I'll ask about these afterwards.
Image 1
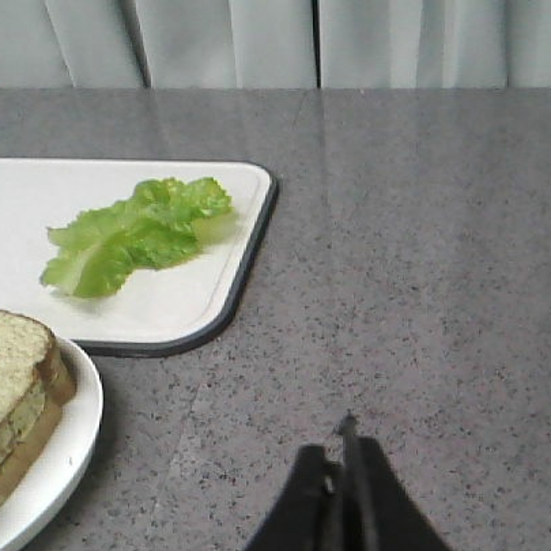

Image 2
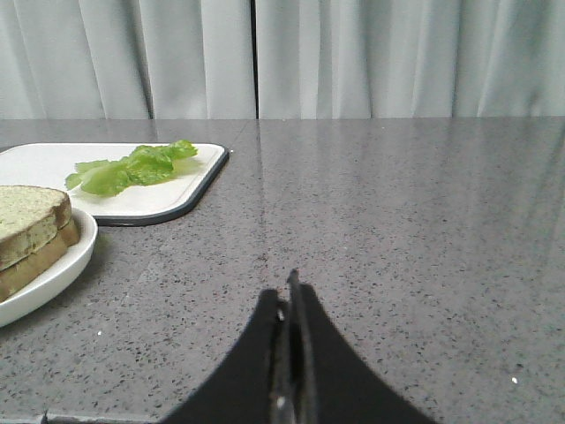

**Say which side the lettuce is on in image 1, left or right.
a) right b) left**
b) left

